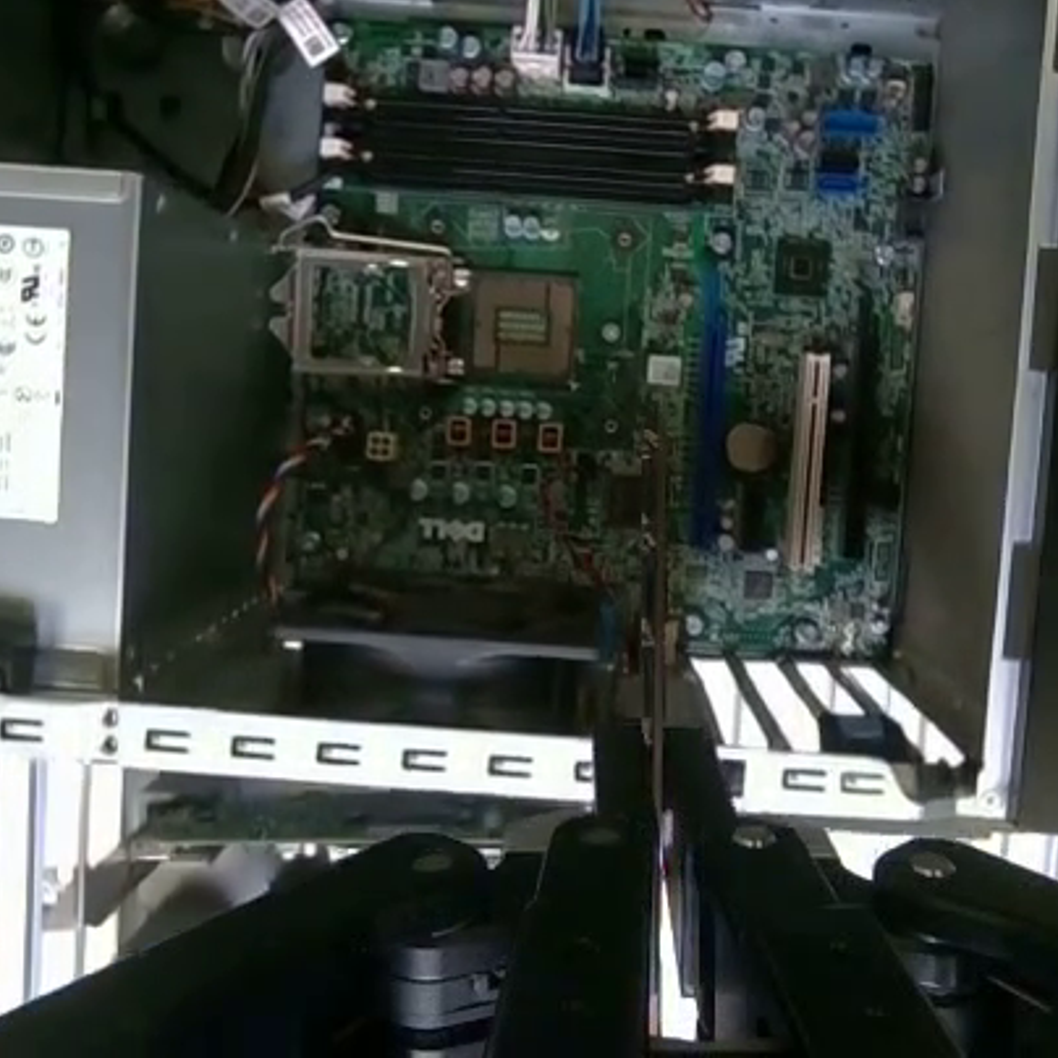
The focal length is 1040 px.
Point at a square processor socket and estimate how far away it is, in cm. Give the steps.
Pixel: (522, 310)
Edge pixels: (520, 375), (525, 273)
Span in the image = √((525 - 520)² + (375 - 273)²) = 102 px
True span ≈ 4.1 cm
Distance from the camera = focal length × true span / span in the image = 1040 × 4.1 / 102 = 41.8 cm
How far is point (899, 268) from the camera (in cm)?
41.5
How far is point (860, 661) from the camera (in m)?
0.426
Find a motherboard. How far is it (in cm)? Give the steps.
Pixel: (564, 260)
Edge pixels: (288, 310), (912, 360)
Span in the image = √((912 - 288)² + (360 - 310)²) = 626 px
True span ≈ 24.6 cm
Distance from the camera = focal length × true span / span in the image = 1040 × 24.6 / 626 = 40.9 cm
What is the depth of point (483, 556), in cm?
42.2
